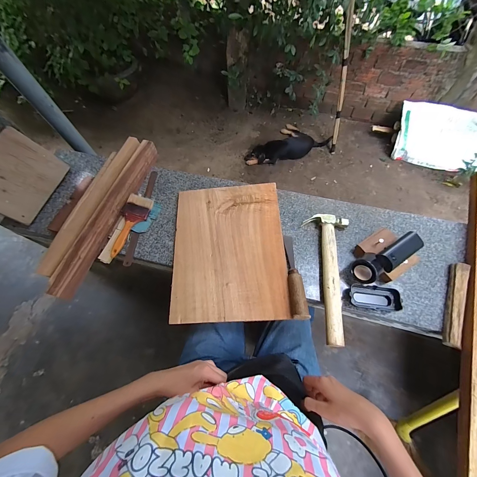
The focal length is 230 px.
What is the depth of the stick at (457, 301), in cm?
52.6
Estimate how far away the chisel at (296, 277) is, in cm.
55.4
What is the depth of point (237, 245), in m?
0.596
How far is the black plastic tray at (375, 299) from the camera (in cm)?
53.8
